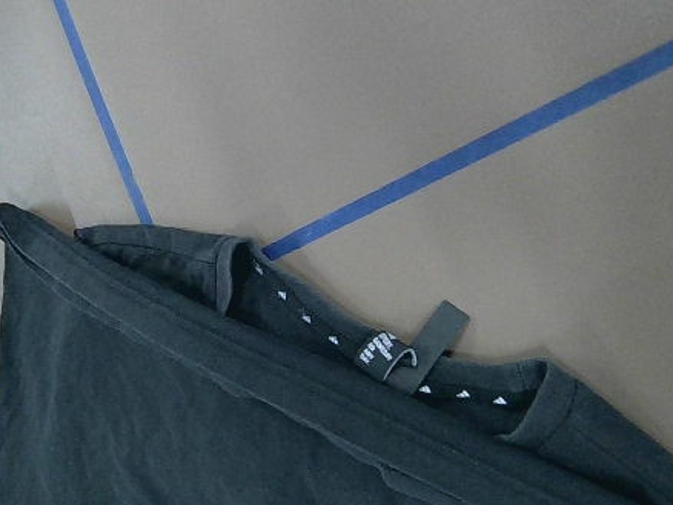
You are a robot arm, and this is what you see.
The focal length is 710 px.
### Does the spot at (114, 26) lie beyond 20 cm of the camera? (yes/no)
Yes.

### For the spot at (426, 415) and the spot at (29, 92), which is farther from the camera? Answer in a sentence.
I think the spot at (29, 92).

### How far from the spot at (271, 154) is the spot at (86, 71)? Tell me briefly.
Estimated: 15.7 cm.

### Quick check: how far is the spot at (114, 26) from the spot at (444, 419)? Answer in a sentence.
They're about 31.8 cm apart.

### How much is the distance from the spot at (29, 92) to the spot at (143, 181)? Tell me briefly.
Straight line: 12.4 cm.

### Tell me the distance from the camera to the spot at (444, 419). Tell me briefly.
Looks like 36.2 cm.

